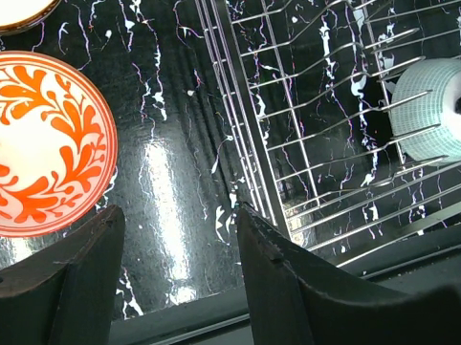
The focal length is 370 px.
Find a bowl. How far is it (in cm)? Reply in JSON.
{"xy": [16, 137], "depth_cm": 26.7}
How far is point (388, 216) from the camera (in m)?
0.412
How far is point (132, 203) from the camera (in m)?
0.339
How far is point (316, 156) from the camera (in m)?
0.389
